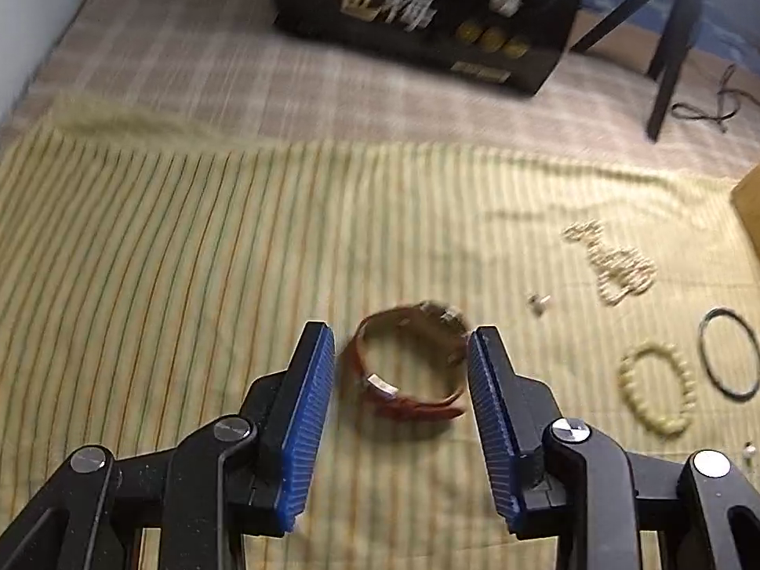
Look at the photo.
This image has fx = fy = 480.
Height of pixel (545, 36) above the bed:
6 cm
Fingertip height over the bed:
10 cm
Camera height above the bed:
23 cm
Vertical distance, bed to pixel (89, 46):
0 cm
